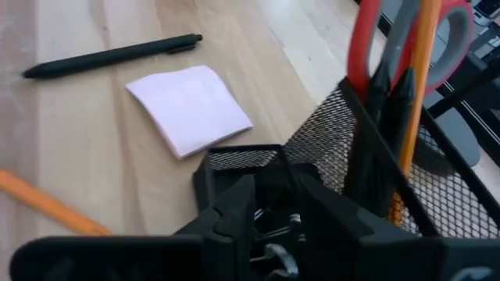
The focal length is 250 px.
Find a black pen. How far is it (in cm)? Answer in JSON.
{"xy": [61, 67], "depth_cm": 16.7}
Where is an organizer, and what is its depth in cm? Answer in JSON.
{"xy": [316, 147], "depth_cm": 14.6}
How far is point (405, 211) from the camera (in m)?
0.106
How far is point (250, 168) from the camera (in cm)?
17.8
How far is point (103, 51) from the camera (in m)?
0.188
